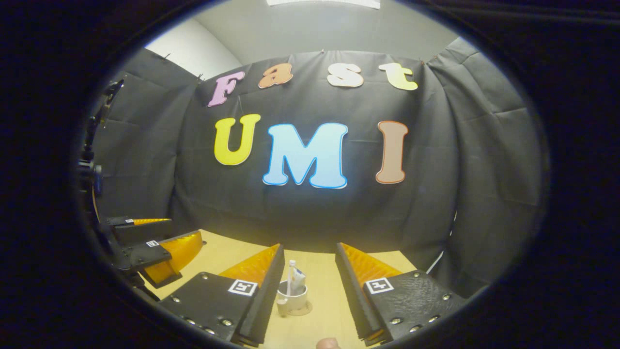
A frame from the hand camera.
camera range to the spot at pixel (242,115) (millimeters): 762
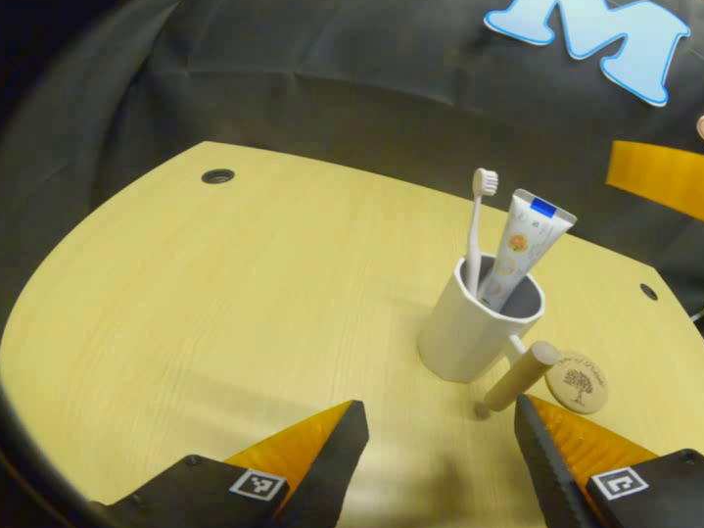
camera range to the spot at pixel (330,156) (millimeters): 612
